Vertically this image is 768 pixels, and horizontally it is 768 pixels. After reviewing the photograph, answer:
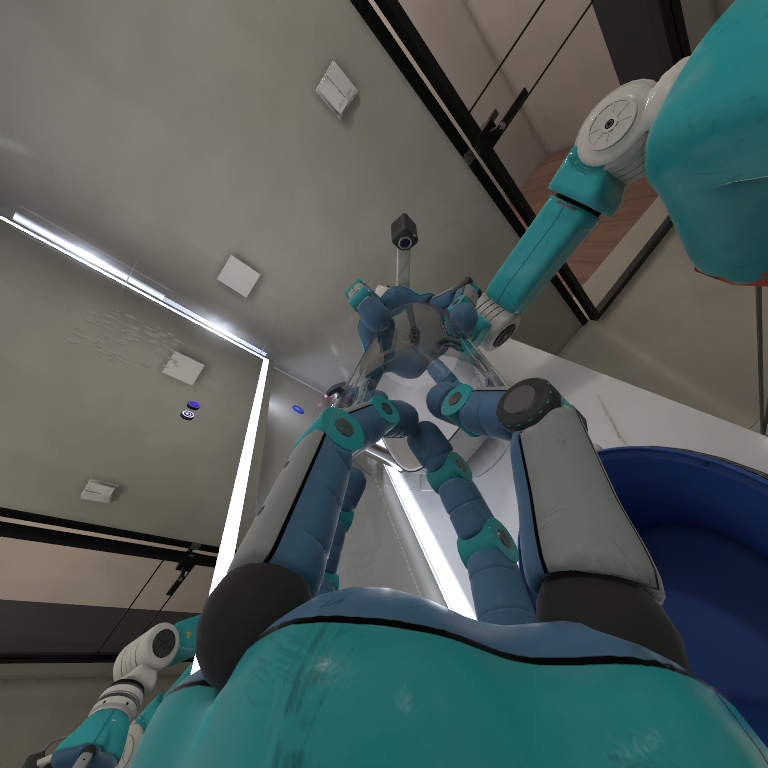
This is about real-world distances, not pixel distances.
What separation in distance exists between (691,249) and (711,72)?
0.207 metres

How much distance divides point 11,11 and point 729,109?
1.295 metres

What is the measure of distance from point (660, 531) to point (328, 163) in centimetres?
117.2

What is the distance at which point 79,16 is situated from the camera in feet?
2.062

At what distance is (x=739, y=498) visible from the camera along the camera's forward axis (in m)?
0.262

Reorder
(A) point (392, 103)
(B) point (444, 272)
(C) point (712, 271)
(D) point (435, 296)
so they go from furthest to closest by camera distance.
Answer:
1. (B) point (444, 272)
2. (A) point (392, 103)
3. (C) point (712, 271)
4. (D) point (435, 296)

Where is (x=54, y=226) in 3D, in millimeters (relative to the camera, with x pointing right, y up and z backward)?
(-889, 425, -750)

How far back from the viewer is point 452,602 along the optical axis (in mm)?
581

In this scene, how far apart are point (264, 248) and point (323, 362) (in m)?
0.444

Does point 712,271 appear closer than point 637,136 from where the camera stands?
No

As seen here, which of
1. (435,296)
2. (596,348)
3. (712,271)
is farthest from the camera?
(596,348)

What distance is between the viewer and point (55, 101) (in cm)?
66.7

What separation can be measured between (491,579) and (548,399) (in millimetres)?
59

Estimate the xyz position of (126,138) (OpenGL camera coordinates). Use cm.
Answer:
(-67.1, 64.0, -72.5)

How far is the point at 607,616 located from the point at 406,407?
84 millimetres

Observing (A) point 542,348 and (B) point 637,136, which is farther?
(A) point 542,348

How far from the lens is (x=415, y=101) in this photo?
874 millimetres

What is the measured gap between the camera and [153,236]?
81.8 centimetres

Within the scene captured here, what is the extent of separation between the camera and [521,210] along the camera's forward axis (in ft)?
3.523

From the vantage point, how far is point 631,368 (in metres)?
1.208

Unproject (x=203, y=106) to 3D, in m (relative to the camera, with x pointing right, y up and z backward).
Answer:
(-0.482, 0.741, -0.742)

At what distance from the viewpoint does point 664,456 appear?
28.1 centimetres

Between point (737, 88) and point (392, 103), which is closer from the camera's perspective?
point (737, 88)
